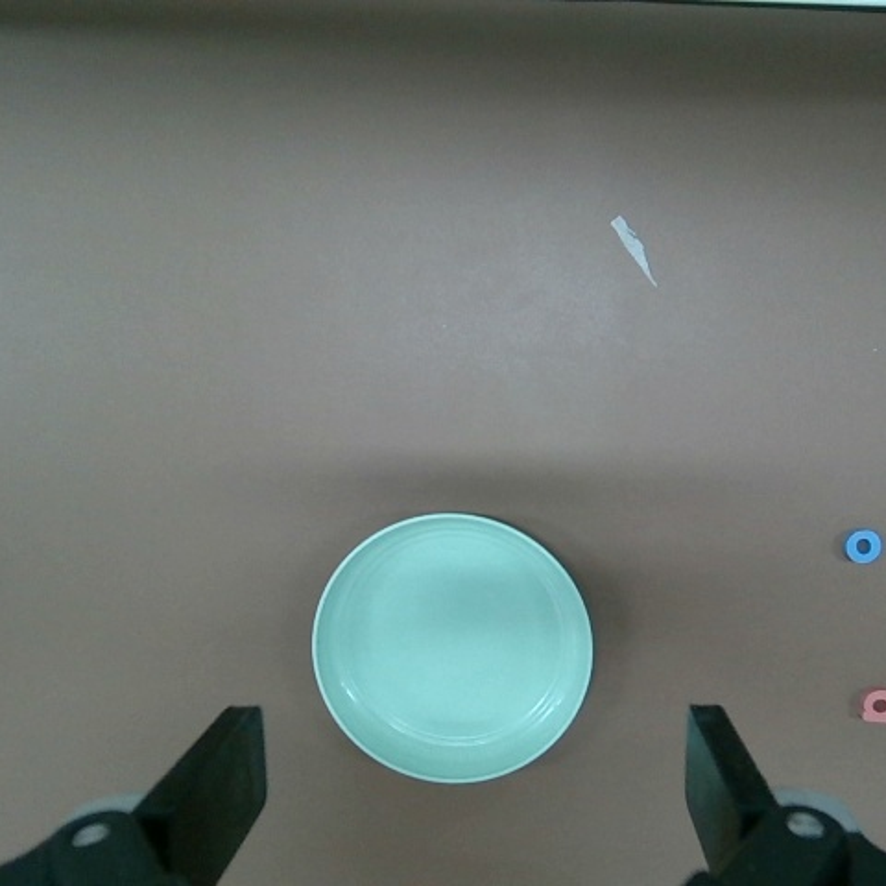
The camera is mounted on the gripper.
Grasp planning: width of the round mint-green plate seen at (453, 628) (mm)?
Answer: 197 mm
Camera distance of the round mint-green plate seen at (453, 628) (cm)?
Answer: 52.2 cm
